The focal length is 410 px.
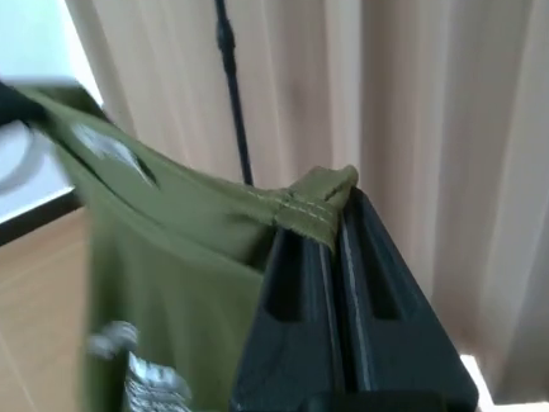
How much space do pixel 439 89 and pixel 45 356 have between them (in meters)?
1.333

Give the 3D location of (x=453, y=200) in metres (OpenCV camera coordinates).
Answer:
(0.340, -0.009, 0.764)

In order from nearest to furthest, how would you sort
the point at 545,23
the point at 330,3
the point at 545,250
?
the point at 545,23 < the point at 545,250 < the point at 330,3

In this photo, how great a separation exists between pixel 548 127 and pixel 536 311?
0.359 m

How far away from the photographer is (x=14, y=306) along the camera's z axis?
1515 mm

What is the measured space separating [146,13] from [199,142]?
1.397ft

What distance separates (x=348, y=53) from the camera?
70.7 centimetres

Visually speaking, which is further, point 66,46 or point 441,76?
point 66,46

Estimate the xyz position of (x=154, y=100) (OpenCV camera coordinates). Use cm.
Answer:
(-44.5, -39.3, 157.9)

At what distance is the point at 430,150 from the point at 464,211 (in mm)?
150

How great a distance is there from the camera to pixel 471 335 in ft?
3.036

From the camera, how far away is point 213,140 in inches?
52.30

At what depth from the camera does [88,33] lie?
5.596 ft

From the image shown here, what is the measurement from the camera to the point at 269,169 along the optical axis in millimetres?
1139

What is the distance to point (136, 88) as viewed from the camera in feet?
5.505

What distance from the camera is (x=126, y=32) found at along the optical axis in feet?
4.905

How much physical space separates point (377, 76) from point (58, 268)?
1.450m

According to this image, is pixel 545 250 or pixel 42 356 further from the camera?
pixel 42 356

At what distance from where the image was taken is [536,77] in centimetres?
57.2

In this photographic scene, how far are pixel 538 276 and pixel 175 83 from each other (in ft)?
3.744

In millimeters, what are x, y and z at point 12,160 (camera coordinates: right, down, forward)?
(-1090, -190, 1779)

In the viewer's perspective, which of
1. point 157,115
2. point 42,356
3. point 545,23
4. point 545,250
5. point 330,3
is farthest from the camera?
point 157,115
